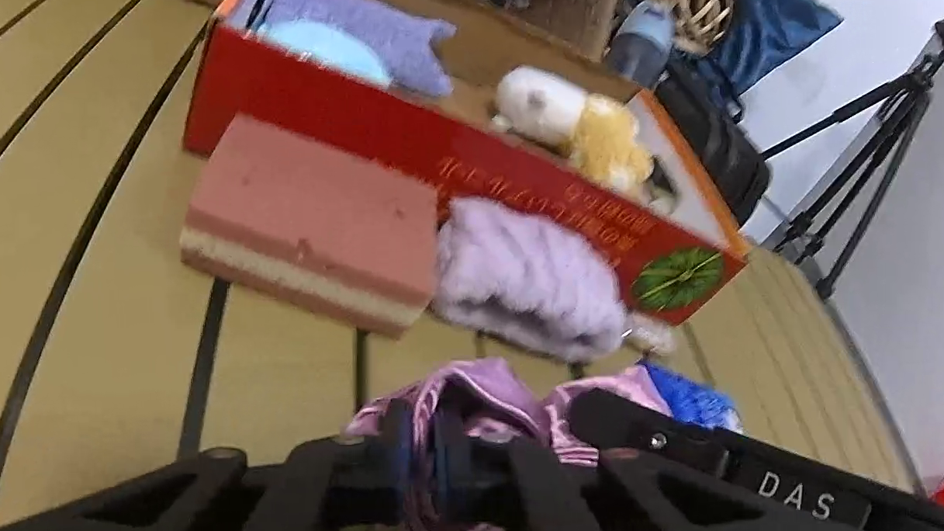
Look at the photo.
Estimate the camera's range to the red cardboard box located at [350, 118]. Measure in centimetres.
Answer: The red cardboard box located at [350, 118] sits about 24.7 centimetres away.
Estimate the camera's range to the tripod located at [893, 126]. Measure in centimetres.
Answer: The tripod located at [893, 126] sits about 80.1 centimetres away.
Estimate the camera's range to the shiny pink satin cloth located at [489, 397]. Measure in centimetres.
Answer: The shiny pink satin cloth located at [489, 397] sits about 15.7 centimetres away.
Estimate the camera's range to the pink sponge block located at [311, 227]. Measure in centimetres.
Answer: The pink sponge block located at [311, 227] sits about 21.8 centimetres away.
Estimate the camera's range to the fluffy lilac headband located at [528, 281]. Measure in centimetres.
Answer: The fluffy lilac headband located at [528, 281] sits about 24.7 centimetres away.
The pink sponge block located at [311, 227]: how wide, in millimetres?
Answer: Just about 100 millimetres.
